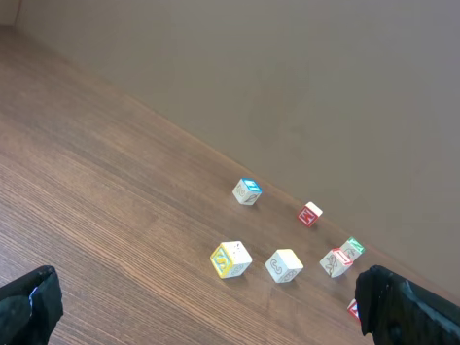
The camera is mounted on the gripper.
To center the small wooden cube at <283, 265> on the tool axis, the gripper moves 8 centimeters to the right and 20 centimeters down.
